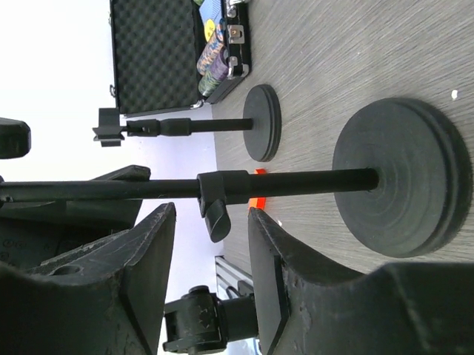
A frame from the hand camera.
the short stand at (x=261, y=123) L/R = Right.
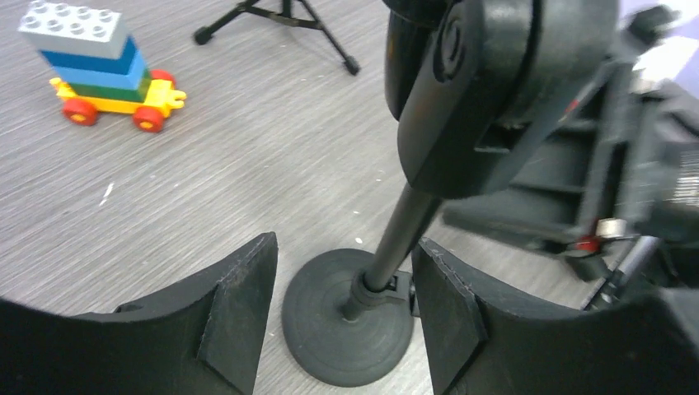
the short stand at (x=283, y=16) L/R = Left.
